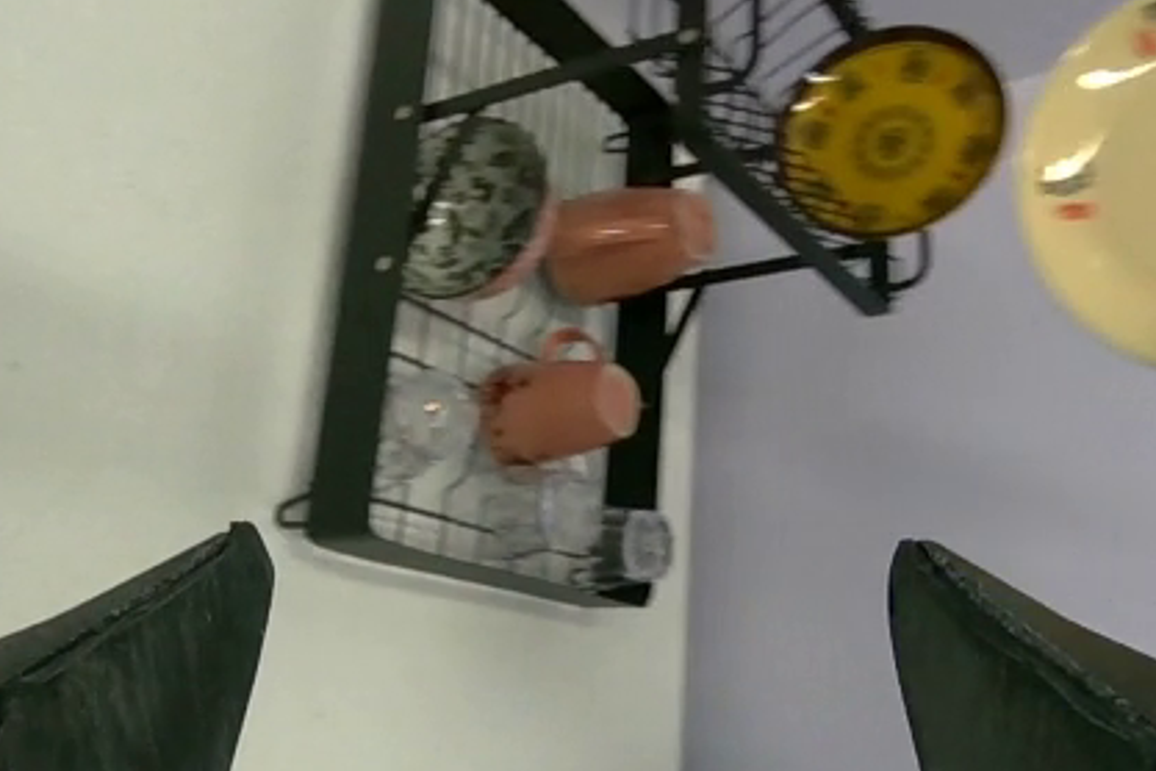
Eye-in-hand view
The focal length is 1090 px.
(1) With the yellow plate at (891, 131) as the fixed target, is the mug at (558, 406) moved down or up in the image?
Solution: up
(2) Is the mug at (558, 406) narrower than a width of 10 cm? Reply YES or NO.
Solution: YES
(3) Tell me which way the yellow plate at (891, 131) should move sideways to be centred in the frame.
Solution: left
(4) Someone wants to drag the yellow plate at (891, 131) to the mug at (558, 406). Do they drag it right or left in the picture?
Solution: left
